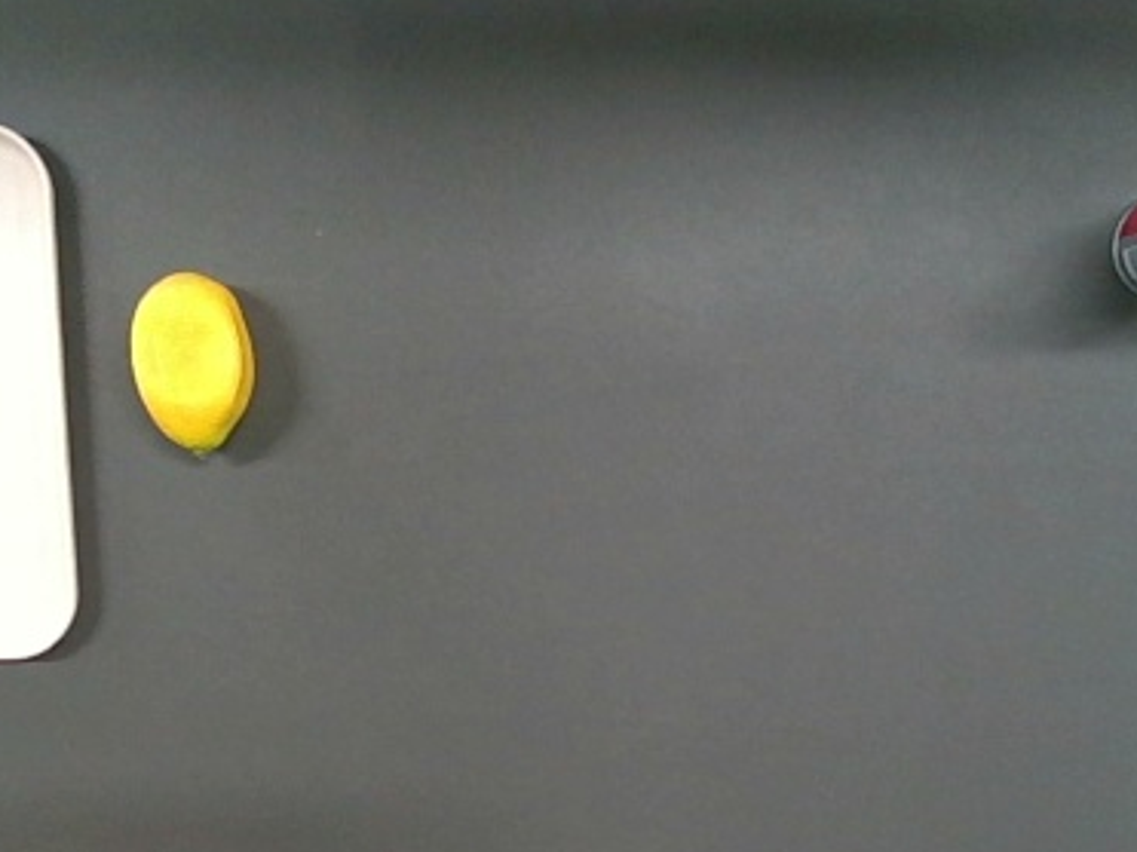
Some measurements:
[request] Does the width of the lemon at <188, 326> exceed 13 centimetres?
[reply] no
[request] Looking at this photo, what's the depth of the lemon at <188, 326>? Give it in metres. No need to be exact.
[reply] 0.56 metres
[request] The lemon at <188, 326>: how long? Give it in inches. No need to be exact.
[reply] 3 inches
